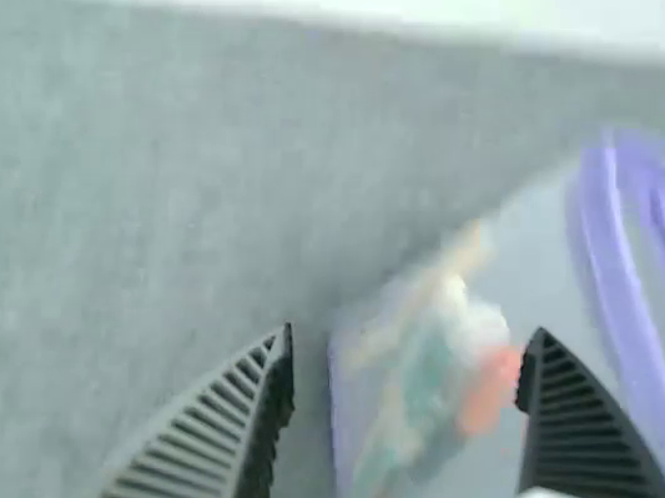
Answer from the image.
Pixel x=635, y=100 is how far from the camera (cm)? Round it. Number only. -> 55
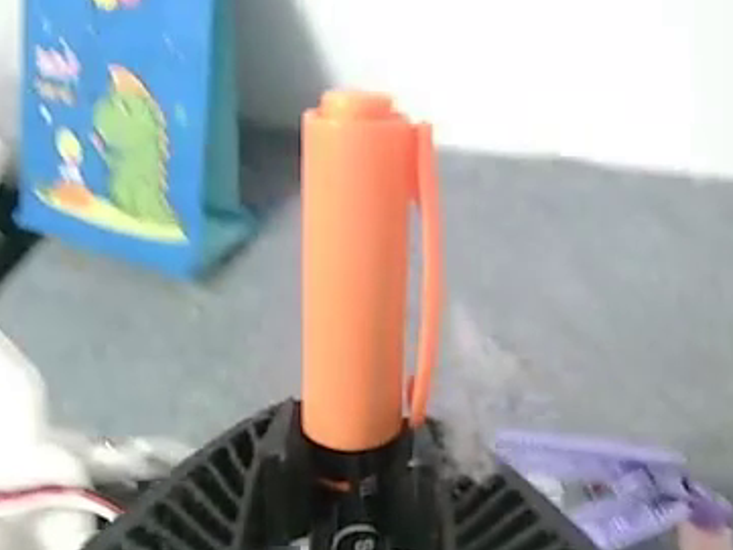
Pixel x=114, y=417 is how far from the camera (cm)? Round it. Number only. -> 60
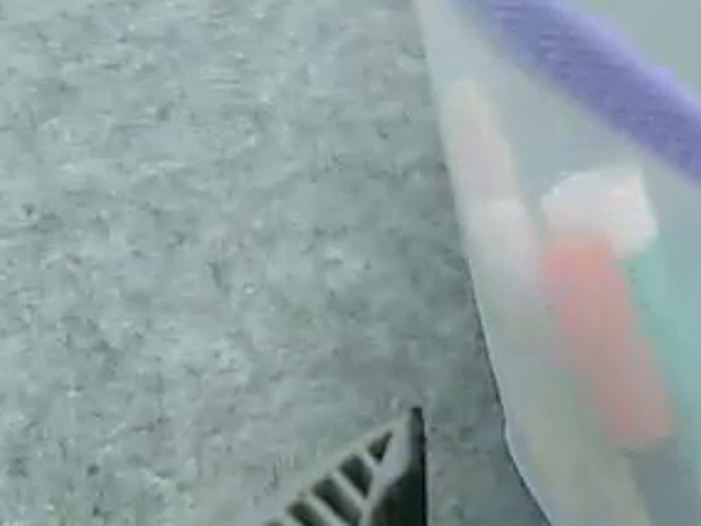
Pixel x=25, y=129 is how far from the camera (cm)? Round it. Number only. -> 37
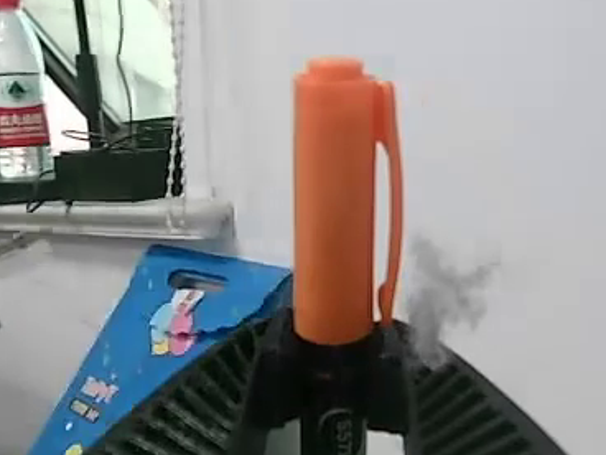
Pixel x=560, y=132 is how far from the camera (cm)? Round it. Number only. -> 46
